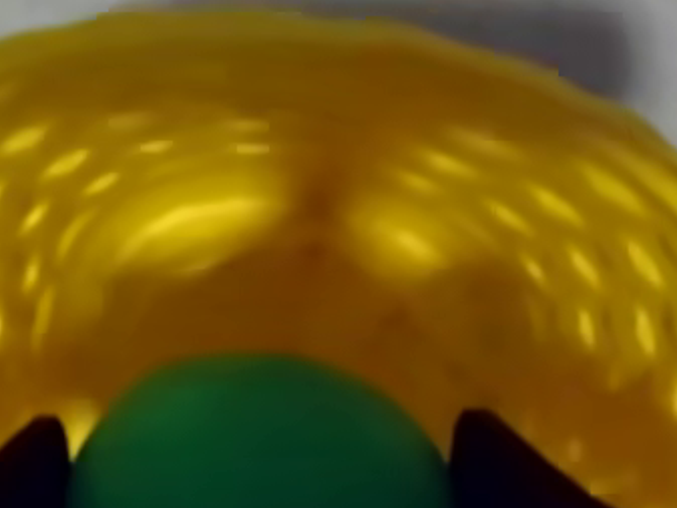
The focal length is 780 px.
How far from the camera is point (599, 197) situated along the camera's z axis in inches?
5.95

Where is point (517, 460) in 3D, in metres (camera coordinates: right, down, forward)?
(0.026, 0.029, 0.106)

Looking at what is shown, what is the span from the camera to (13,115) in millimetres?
131

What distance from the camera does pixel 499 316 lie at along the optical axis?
20.7cm

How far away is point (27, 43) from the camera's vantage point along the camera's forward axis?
11.2 cm

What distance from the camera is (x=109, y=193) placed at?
0.192 meters

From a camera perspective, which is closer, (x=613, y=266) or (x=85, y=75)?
(x=85, y=75)

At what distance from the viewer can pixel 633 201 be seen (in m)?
0.143

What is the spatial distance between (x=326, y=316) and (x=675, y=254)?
0.338 ft

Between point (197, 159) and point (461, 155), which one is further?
point (197, 159)

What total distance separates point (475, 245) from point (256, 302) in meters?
0.062

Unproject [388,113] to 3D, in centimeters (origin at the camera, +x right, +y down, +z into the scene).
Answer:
(1.0, -2.7, 15.1)

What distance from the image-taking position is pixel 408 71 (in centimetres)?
12.7

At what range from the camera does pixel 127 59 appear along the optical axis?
0.396 feet

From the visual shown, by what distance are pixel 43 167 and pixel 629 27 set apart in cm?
18.0

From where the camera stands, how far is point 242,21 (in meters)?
0.113

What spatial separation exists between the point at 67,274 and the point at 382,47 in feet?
0.386

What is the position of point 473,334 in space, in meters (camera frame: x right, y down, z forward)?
(0.037, 0.022, 0.213)

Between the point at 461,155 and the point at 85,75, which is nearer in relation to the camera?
the point at 85,75

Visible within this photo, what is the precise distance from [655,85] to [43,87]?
0.185 m

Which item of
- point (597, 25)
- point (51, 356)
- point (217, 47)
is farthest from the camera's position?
point (597, 25)

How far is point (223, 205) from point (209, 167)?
0.016m

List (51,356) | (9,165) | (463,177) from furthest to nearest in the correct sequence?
(51,356), (463,177), (9,165)
